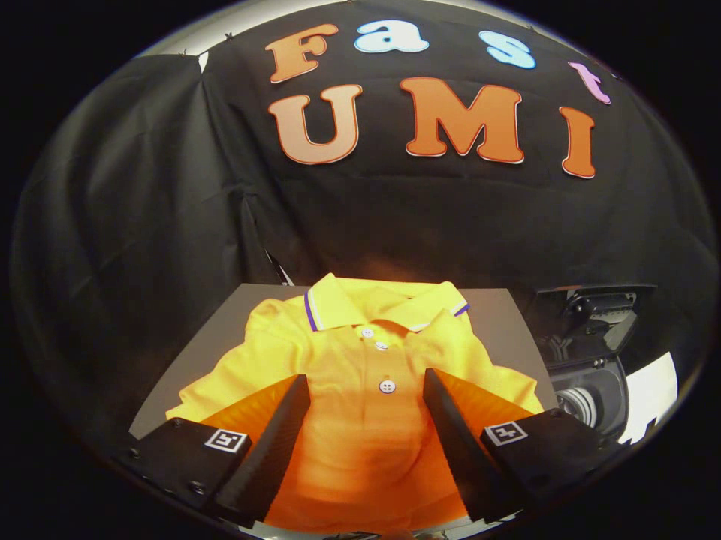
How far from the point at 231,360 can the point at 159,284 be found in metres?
0.584

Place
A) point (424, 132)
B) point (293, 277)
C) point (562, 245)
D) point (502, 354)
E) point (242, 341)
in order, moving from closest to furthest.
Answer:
point (502, 354)
point (242, 341)
point (424, 132)
point (562, 245)
point (293, 277)

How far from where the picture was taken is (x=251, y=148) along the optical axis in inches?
27.38

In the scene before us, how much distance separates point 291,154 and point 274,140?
0.092 metres

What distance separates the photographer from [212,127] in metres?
0.571

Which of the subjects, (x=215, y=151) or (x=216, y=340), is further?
(x=215, y=151)

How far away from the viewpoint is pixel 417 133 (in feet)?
1.964

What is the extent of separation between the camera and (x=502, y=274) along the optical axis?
0.830m

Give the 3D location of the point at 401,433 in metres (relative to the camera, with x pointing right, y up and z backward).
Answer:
(0.025, -0.118, -0.117)

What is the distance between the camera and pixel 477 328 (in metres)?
0.246

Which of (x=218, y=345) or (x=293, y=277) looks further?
(x=293, y=277)

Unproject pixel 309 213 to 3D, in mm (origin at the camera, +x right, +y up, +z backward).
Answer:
(-187, 237, -846)

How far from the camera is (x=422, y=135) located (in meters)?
0.600

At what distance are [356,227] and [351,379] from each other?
0.737 m

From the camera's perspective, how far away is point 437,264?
0.867m

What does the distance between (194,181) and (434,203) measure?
2.575 feet

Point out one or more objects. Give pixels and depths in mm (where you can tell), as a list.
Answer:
- washing machine [586, 360]
- yellow polo shirt [365, 360]: 175 mm
- grey board [215, 330]: 256 mm

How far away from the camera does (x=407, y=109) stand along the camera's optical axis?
1.819ft
